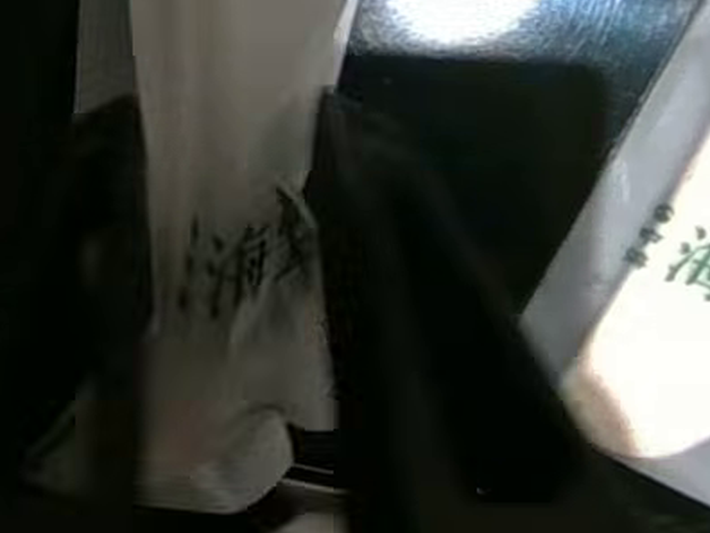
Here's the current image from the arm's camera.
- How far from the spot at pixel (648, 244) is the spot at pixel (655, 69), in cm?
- 2.3 centimetres
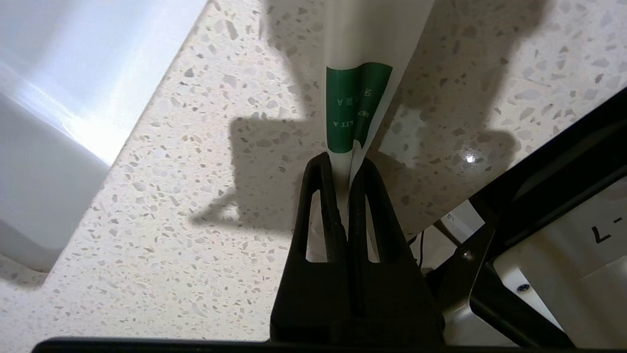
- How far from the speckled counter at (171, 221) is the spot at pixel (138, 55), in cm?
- 17.2 centimetres
